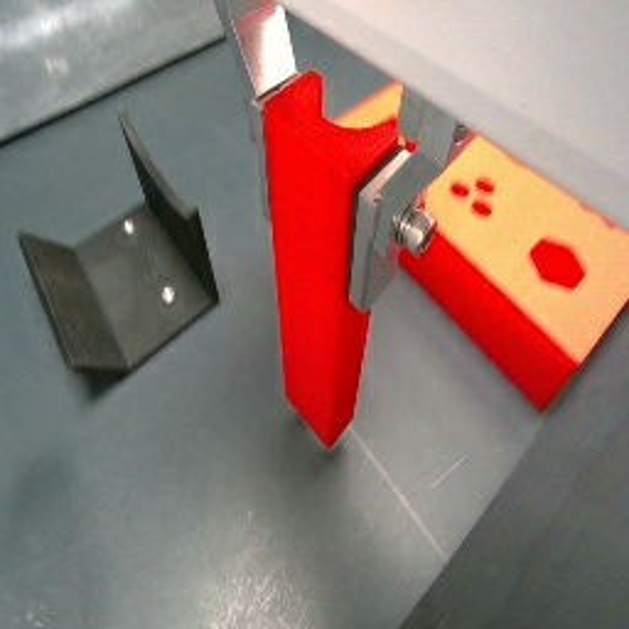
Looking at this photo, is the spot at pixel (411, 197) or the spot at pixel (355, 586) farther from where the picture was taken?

The spot at pixel (355, 586).

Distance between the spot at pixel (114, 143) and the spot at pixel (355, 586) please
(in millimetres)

397 millimetres.

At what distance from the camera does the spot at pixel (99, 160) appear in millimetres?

398 millimetres.

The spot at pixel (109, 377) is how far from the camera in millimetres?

280 millimetres.

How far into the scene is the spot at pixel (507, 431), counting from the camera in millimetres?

255 millimetres.

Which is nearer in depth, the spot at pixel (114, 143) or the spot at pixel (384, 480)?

The spot at pixel (384, 480).

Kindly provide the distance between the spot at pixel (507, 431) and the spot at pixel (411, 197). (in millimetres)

197 millimetres.

